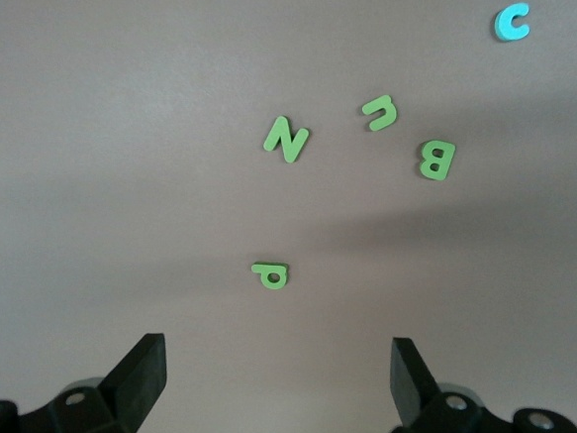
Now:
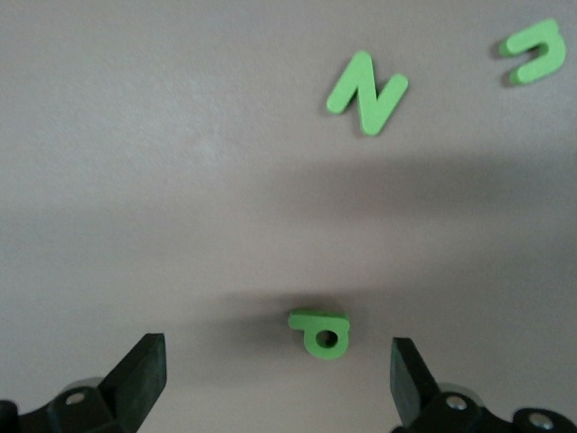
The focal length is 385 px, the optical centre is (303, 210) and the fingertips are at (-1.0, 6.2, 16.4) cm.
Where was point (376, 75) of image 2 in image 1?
[291, 128]
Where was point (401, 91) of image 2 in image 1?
[305, 137]
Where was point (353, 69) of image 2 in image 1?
[277, 126]
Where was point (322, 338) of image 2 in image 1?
[271, 277]
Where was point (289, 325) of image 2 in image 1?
[252, 270]
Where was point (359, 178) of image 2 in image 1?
[286, 186]
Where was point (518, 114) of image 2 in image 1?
[373, 147]
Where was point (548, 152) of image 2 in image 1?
[393, 168]
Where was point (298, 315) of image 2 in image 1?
[257, 264]
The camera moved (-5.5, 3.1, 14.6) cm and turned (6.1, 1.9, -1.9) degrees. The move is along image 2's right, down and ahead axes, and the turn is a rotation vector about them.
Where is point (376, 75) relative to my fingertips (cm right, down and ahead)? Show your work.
Match in image 1: (291, 128)
Lens distortion: small
With the camera's turn undone = (291, 128) rotated by (-6.1, -1.9, 1.9) degrees = (281, 169)
Disparity in x = 281 − 376 = -95 px
Pixels from centre = 281 − 303 = -22 px
Depth = (focal length × move right − pixels from centre × move ahead) / disparity = (385 × (-5.5) − (-22) × 14.6) / (-95) = (-2117.5 − (-321.2)) / (-95) = -1796.3 / (-95) = 18.9 cm
Right of the camera = (x − centre x) × depth / focal length = (376 − 303) × 18.9 / 385 = 3.6 cm
Down from the camera = (y − centre y) × depth / focal length = (75 − 210) × 18.9 / 385 = -6.6 cm
Offset = (right, down, depth) − fingertips = (3.6, -6.6, 18.9) − (-1.0, 6.2, 16.4) = (4.6, -12.8, 2.5) cm
If I closed now, would that point be between the fingertips? no
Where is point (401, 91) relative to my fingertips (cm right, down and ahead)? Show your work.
Match in image 1: (305, 137)
Lens distortion: small
With the camera's turn undone = (305, 137) rotated by (-6.1, -1.9, 1.9) degrees = (294, 179)
Disparity in x = 294 − 401 = -107 px
Pixels from centre = 294 − 303 = -9 px
Depth = (focal length × move right − pixels from centre × move ahead) / disparity = (385 × (-5.5) − (-9) × 14.6) / (-107) = (-2117.5 − (-131.4)) / (-107) = -1986.1 / (-107) = 18.6 cm
Right of the camera = (x − centre x) × depth / focal length = (401 − 303) × 18.6 / 385 = 4.7 cm
Down from the camera = (y − centre y) × depth / focal length = (91 − 210) × 18.6 / 385 = -5.7 cm
Offset = (right, down, depth) − fingertips = (4.7, -5.7, 18.6) − (-1.0, 6.2, 16.4) = (5.7, -11.9, 2.2) cm
If I closed now, would that point be between the fingertips? no
